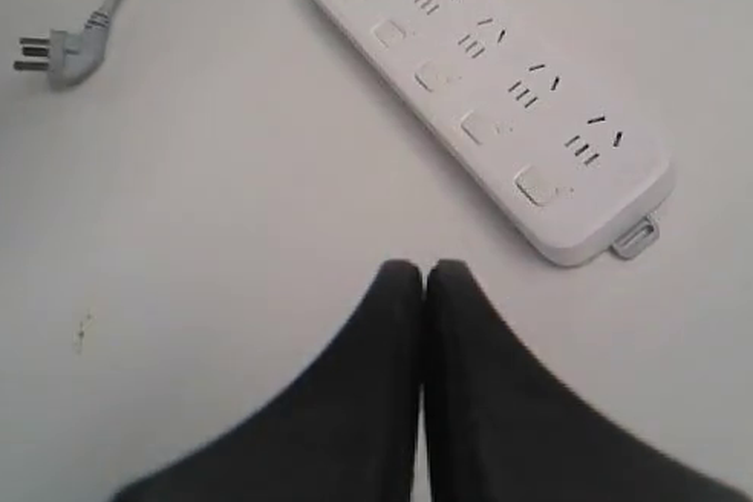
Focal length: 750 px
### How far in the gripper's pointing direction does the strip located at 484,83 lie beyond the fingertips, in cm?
Around 23.8 cm.

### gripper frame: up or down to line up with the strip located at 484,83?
Down.

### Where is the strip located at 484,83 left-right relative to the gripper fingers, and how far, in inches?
Right: 1.4 in.

